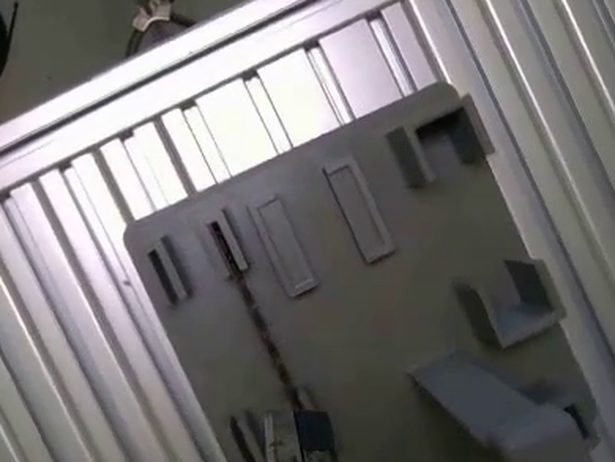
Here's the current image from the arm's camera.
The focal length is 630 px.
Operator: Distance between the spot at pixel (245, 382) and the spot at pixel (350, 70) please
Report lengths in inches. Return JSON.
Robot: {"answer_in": 7.4}
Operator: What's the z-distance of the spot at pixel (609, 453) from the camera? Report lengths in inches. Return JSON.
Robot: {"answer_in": 15.0}
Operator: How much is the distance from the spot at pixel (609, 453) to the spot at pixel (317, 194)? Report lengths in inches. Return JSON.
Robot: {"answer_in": 9.1}
